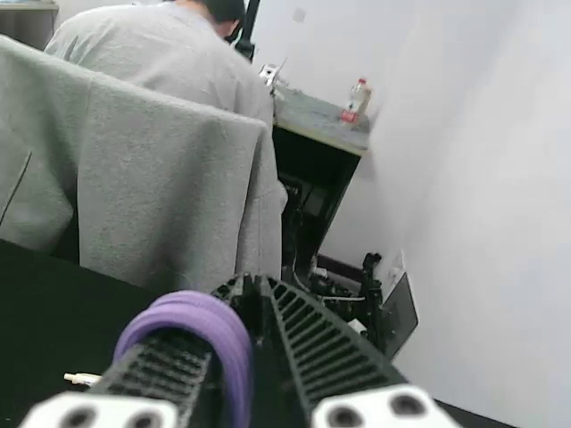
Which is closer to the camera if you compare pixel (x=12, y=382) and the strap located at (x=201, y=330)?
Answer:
the strap located at (x=201, y=330)
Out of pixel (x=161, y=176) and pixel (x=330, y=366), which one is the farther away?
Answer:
pixel (x=161, y=176)
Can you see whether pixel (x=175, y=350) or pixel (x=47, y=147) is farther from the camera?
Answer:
pixel (x=47, y=147)
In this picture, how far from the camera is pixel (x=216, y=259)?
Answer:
65.8 cm
